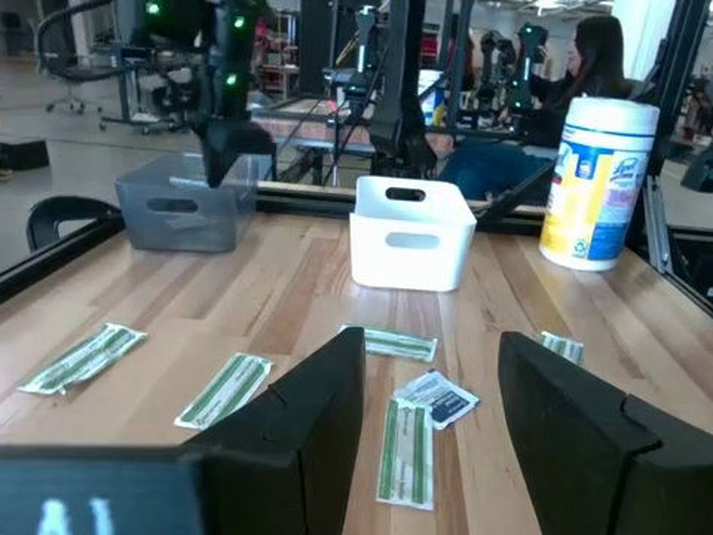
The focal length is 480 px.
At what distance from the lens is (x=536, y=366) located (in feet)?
0.276

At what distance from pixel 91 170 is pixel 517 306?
4191 millimetres

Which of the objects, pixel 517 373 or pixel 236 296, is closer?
pixel 517 373

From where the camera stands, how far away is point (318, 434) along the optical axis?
62 millimetres

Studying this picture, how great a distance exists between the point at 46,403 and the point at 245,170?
1.346ft

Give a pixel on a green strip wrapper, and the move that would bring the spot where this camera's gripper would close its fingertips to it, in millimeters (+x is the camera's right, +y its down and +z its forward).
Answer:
(406, 449), offset (14, 101, 210)

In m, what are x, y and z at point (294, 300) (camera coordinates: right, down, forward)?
(-0.063, 0.035, 0.508)

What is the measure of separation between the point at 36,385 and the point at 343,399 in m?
0.374

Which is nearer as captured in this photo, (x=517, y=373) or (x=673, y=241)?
(x=517, y=373)

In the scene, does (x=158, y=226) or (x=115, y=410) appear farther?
(x=158, y=226)

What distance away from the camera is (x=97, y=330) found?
43.9 cm

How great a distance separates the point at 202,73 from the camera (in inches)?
20.83

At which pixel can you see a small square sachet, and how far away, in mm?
[437, 400], 365 mm

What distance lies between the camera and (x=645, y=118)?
538mm

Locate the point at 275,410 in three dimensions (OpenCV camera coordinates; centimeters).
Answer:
(-1.1, 2.0, 6.7)

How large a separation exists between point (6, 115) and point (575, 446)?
571.7 cm

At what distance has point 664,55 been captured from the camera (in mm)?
654

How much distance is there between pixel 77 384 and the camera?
0.369 meters

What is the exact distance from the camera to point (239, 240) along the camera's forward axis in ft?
2.134
